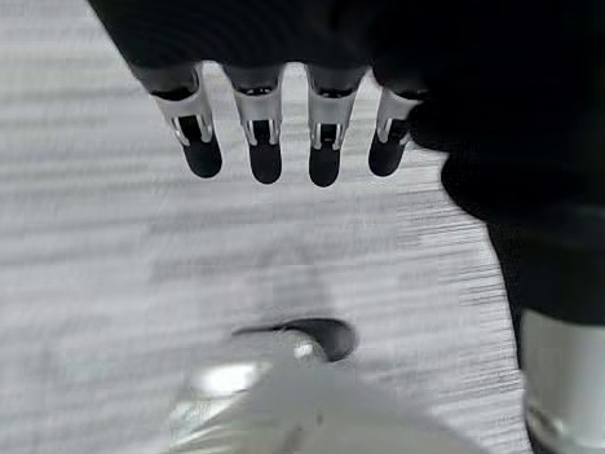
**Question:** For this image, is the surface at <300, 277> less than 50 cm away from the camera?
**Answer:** no

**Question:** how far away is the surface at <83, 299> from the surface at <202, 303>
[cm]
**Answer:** 16.0 cm

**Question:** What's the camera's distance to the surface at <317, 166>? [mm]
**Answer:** 187 mm

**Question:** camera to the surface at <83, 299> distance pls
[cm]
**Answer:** 57.6 cm

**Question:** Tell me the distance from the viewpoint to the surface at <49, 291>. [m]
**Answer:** 0.574 m

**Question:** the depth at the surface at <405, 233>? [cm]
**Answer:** 65.6 cm

